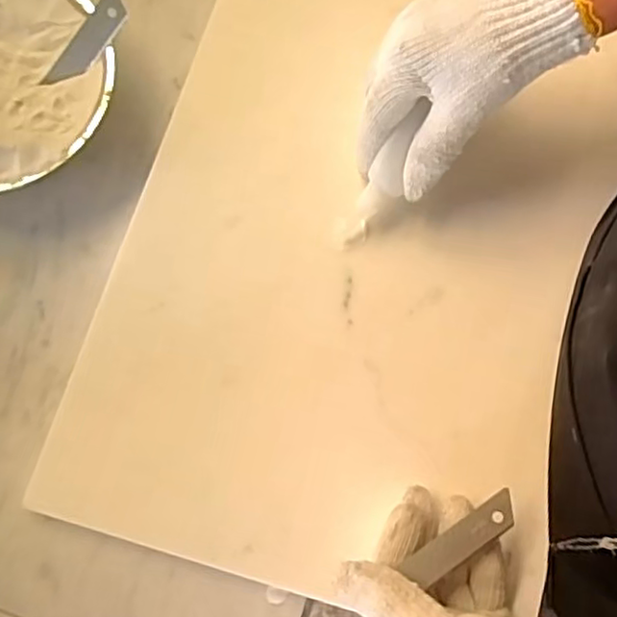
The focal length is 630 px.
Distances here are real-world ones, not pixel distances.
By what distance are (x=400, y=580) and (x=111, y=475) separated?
0.593 feet

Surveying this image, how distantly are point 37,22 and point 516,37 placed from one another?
306mm

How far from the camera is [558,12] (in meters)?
0.306

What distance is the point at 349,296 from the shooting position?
40.3cm

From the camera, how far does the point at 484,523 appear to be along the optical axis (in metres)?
0.345

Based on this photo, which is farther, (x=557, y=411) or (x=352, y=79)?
(x=352, y=79)

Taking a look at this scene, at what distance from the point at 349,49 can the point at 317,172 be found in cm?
9.5

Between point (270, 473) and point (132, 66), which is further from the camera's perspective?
point (132, 66)

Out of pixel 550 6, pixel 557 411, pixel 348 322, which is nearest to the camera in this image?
pixel 550 6

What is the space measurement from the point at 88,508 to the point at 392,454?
0.181 metres

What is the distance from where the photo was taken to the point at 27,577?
1.308ft

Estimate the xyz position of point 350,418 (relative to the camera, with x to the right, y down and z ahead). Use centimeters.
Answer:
(2.7, 6.7, 39.9)

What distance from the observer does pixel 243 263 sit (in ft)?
1.337

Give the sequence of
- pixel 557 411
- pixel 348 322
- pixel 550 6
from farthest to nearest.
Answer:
1. pixel 348 322
2. pixel 557 411
3. pixel 550 6

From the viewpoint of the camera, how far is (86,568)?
39.8 cm

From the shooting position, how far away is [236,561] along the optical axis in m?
0.385

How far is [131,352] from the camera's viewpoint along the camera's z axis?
1.328ft

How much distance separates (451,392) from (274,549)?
5.46 inches

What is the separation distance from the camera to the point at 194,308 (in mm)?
406

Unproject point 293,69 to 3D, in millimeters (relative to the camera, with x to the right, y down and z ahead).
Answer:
(-10, -165, 427)

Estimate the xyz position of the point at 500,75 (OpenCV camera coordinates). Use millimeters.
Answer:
(103, -125, 324)

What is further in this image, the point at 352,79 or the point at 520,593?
the point at 352,79

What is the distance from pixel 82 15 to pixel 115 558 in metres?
0.338
